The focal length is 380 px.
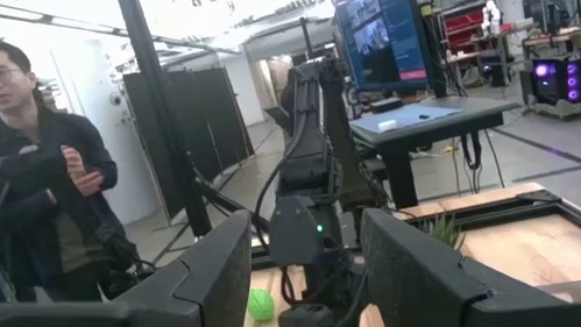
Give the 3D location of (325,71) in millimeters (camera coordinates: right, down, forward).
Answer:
(56, -149, 614)

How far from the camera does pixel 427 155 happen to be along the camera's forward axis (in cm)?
399.9

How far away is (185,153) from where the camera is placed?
2.681 feet

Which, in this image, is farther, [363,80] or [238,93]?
[238,93]

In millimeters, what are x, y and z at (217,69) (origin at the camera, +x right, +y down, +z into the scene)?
(-948, -1214, 4817)

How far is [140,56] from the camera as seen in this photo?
752 mm

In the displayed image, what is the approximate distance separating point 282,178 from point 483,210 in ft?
1.796

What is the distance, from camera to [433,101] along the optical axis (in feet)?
4.915

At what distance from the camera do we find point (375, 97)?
5.630 feet

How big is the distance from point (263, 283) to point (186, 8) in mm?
4453

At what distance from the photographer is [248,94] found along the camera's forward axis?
15.996ft

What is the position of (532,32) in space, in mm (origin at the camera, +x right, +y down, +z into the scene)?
(3038, -1656, 4857)

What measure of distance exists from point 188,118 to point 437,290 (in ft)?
15.275

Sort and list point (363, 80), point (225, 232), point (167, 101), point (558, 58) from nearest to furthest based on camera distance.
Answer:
point (225, 232) < point (167, 101) < point (363, 80) < point (558, 58)

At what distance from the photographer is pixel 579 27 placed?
410.6 cm

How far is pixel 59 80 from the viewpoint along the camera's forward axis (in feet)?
12.245

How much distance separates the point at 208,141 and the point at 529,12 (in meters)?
4.322

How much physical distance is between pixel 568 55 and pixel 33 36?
18.048 feet

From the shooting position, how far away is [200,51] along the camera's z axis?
4.688 m

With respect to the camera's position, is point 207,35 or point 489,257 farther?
point 207,35

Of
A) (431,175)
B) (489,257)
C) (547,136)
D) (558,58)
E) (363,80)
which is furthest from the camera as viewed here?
(558,58)

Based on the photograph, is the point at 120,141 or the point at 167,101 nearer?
the point at 167,101

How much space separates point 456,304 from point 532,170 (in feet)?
11.986
